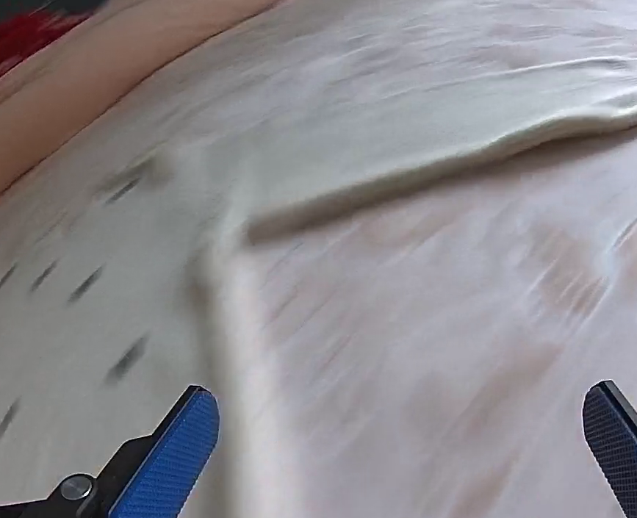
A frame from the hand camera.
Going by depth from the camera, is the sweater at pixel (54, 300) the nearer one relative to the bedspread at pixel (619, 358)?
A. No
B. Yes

A

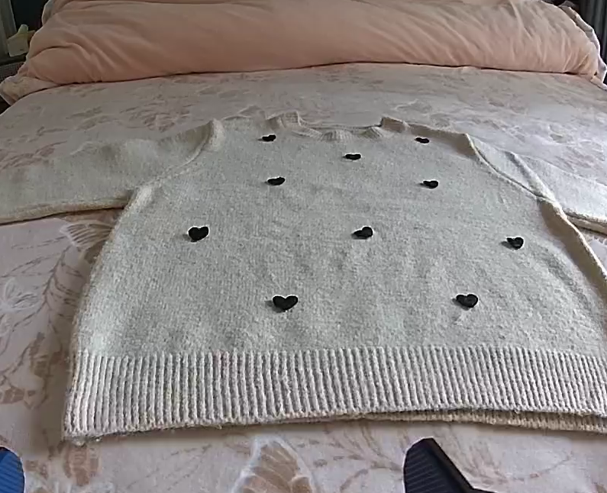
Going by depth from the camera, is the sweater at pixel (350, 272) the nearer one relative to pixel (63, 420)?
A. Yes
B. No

B

